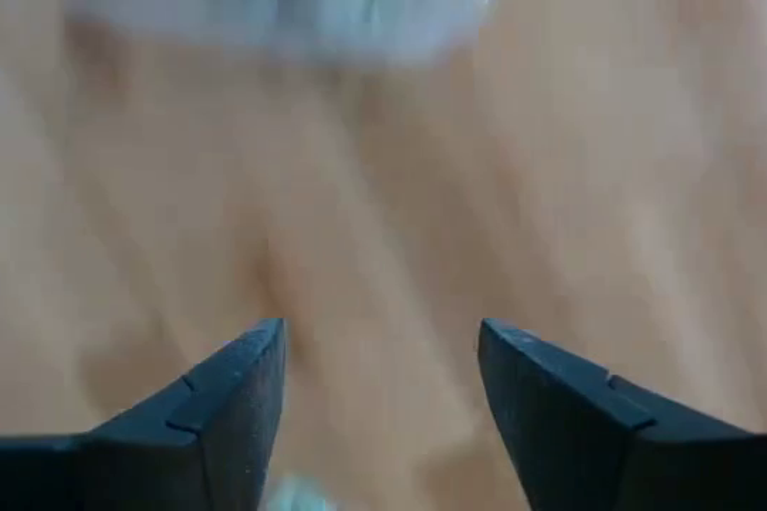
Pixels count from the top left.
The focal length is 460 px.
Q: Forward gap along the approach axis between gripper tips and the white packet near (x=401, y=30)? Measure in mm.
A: 90 mm.
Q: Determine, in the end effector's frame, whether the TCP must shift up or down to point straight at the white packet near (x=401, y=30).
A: Up.
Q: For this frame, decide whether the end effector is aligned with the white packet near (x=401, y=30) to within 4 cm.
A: No.
